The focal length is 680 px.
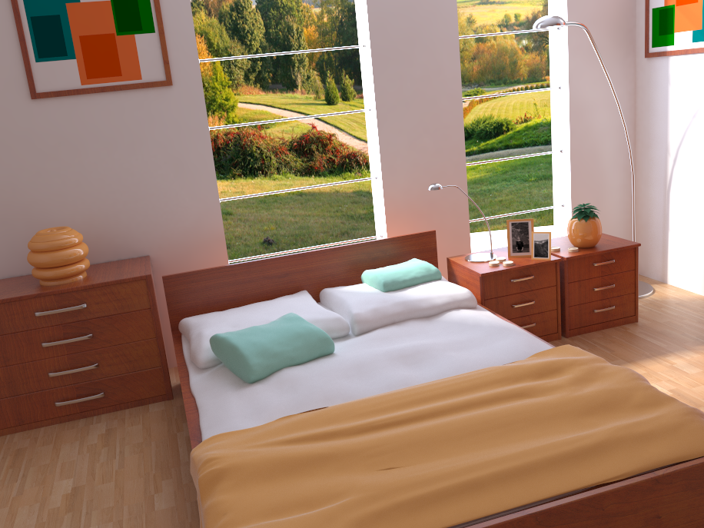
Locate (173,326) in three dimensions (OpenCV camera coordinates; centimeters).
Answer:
(-87, 30, 331)

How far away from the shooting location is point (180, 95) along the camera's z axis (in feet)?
10.9

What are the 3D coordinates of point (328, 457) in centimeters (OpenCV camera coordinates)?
(-7, 55, 196)

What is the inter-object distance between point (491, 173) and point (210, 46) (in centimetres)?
257

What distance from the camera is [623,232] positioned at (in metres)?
4.31

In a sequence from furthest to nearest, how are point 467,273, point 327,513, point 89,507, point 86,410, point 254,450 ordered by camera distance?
point 467,273, point 86,410, point 89,507, point 254,450, point 327,513

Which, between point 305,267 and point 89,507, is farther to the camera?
point 305,267

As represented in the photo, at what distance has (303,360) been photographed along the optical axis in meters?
2.68

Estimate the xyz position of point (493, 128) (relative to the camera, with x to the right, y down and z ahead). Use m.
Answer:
(1.21, -1.16, 5.84)

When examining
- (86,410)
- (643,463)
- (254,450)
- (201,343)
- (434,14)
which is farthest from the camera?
(434,14)

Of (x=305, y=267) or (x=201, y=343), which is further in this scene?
(x=305, y=267)

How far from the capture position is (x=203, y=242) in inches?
139

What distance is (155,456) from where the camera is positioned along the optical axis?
107 inches

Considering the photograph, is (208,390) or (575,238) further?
(575,238)

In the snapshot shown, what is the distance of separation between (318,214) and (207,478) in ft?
13.3

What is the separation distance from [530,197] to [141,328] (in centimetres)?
393

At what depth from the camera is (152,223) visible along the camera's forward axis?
11.2ft

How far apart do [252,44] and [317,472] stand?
424 centimetres

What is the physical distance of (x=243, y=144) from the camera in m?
5.53

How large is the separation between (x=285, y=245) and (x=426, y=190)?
2239mm

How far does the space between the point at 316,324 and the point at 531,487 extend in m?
1.38

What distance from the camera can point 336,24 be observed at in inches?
217

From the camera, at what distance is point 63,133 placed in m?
3.21
